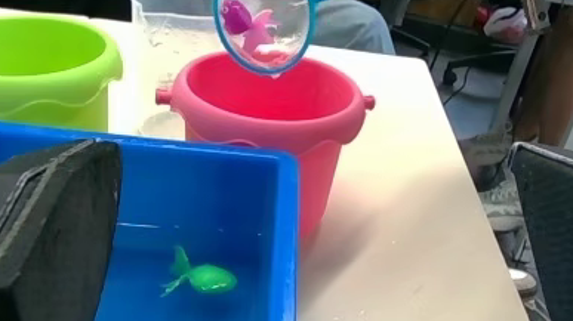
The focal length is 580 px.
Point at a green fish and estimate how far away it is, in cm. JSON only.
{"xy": [208, 278], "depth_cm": 29.9}
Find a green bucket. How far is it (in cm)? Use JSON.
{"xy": [54, 86], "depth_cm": 32.9}
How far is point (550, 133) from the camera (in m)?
1.549
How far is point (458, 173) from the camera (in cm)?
45.8
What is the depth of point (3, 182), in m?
0.071
